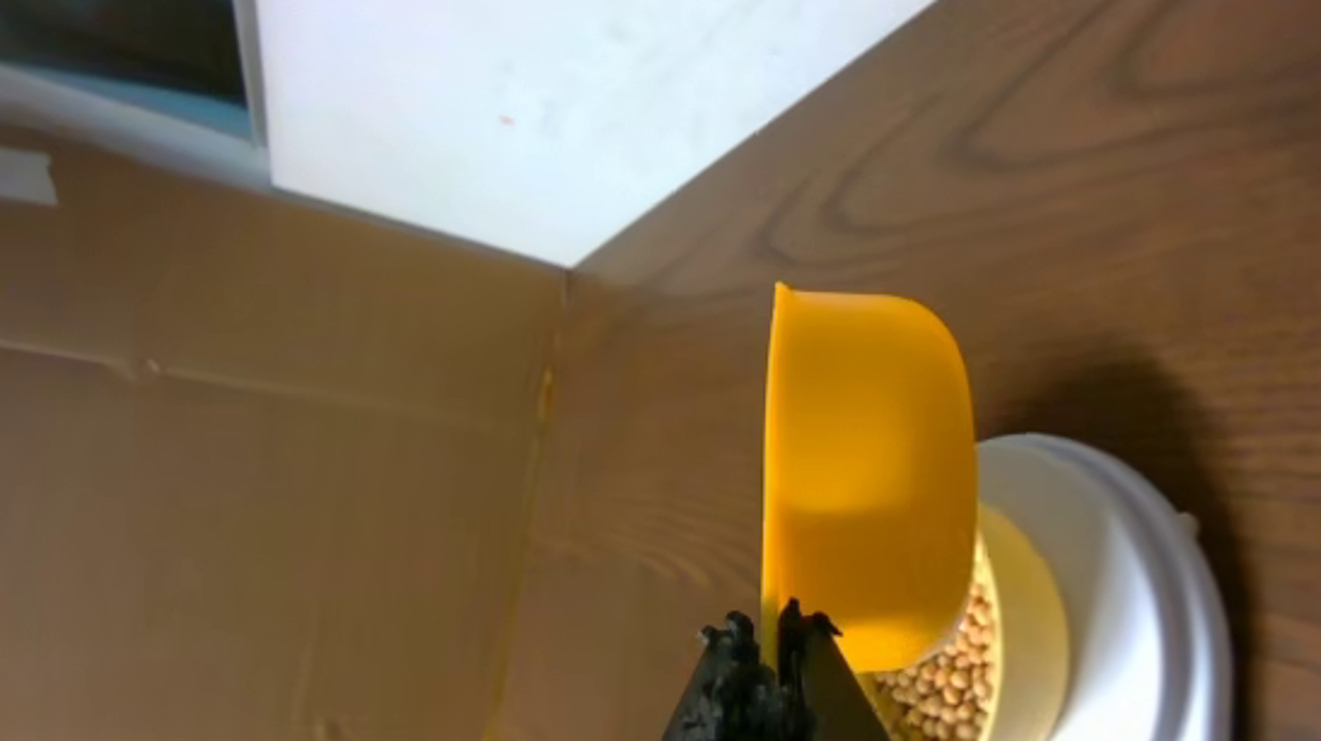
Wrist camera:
the yellow spoon depth value: 11.4 centimetres
real length of the yellow spoon: 5.8 centimetres
